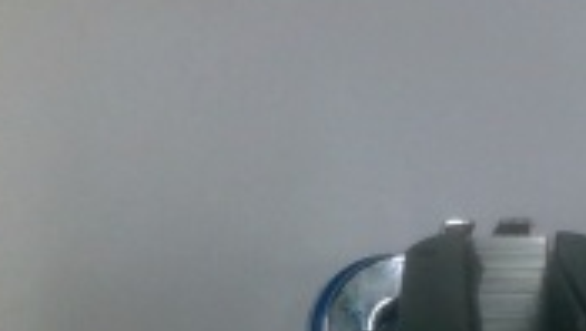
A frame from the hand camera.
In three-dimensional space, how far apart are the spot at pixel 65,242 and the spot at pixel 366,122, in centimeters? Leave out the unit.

6.6

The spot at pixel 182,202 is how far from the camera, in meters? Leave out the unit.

0.158

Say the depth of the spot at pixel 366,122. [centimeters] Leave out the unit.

16.3

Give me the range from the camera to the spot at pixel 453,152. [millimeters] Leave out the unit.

159

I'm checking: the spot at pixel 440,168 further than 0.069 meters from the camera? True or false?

True

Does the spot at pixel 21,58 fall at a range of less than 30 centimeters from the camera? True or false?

True

